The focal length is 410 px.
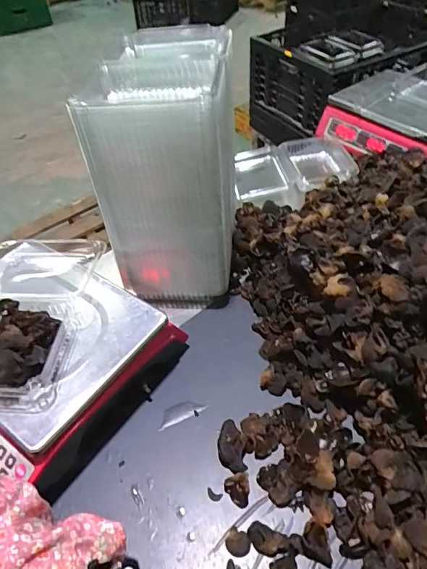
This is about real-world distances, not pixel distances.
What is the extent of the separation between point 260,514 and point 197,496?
77 millimetres

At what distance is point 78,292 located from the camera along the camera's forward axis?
0.583 metres

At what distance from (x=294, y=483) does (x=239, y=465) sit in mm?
67

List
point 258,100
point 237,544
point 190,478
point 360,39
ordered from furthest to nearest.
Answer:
point 258,100 → point 360,39 → point 190,478 → point 237,544

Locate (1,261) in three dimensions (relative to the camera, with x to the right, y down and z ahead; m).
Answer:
(-0.338, -0.036, 0.661)

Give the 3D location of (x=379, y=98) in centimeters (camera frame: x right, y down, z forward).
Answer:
(35.4, -39.7, 88.4)

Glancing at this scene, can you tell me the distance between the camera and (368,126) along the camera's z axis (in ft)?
2.925

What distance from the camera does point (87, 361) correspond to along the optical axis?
508mm

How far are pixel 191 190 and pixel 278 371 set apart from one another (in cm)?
28.0

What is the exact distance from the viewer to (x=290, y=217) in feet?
2.293

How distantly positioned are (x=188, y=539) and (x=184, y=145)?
449 mm

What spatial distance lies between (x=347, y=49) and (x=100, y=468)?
137.0cm

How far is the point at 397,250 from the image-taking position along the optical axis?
505 mm

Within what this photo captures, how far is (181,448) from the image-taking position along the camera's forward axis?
537 millimetres

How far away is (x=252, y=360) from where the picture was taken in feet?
2.020

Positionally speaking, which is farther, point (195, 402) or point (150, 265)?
point (150, 265)

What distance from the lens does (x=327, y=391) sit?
1.780 feet

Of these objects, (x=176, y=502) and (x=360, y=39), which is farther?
(x=360, y=39)

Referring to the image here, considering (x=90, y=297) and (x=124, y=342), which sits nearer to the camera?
(x=124, y=342)

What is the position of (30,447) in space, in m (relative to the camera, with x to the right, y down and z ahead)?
(-0.196, 0.173, 0.442)

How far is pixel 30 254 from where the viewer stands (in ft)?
2.165

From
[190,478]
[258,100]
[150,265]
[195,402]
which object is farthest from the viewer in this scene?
[258,100]

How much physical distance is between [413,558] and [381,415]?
0.145m
